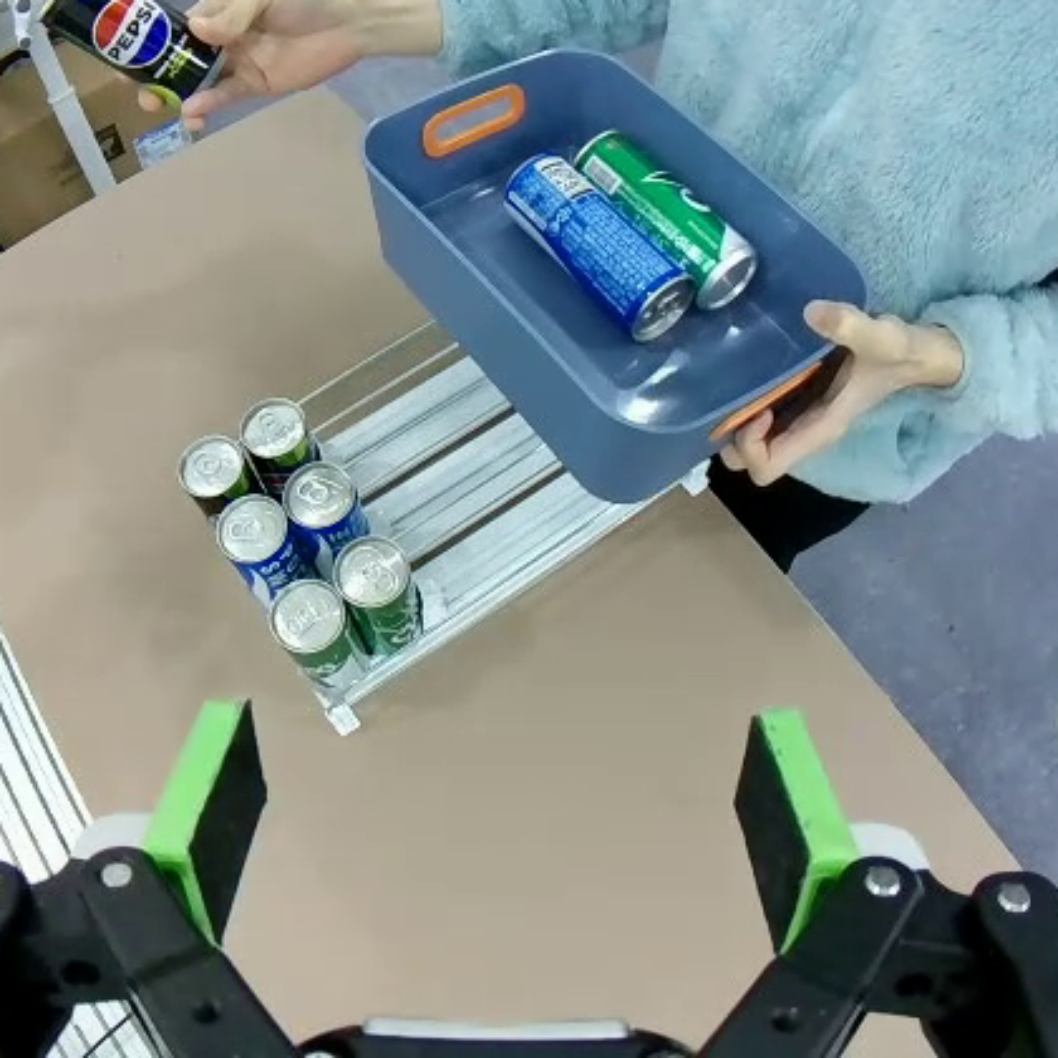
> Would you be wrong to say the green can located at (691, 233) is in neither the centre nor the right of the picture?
Yes
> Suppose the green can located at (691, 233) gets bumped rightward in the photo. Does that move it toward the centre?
No
